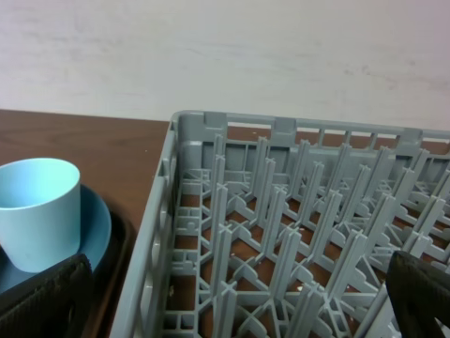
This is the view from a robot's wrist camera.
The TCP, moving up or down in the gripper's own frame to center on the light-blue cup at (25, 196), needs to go 6.9cm down.
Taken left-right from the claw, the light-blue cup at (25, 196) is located 19.2cm to the left.
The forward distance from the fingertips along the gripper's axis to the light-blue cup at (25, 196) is 16.9cm.
